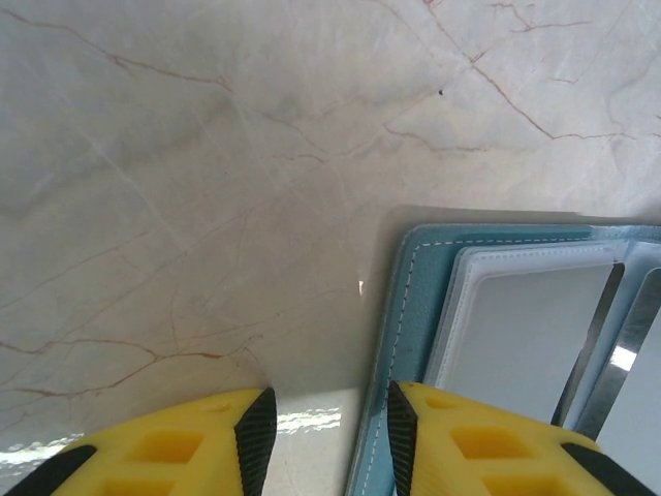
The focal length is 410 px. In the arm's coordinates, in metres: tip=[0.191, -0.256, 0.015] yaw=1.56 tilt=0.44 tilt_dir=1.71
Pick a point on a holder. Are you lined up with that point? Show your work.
Holder: pixel (413, 310)
Where the gripper would land: (322, 394)
Error right in the image ≈ 0.020 m
Error up in the image ≈ 0.021 m
Image right, in the arm's axes = (cos(yaw), sin(yaw)) = (cos(1.56), sin(1.56)) = (0.011, 1.000)
Image up, in the arm's axes = (-sin(yaw), cos(yaw)) = (-1.000, 0.011)
Move = error right × image right + error up × image up = 0.020 × (0.011, 1.000) + 0.021 × (-1.000, 0.011) = (-0.021, 0.020) m
New position = tip + move = (0.191, -0.256) + (-0.021, 0.020) = (0.170, -0.236) m
Length of the move = √((-0.021)² + 0.020²) = 0.029 m
Lined up (within 0.02 m)? 0.029 ≥ 0.02, so no
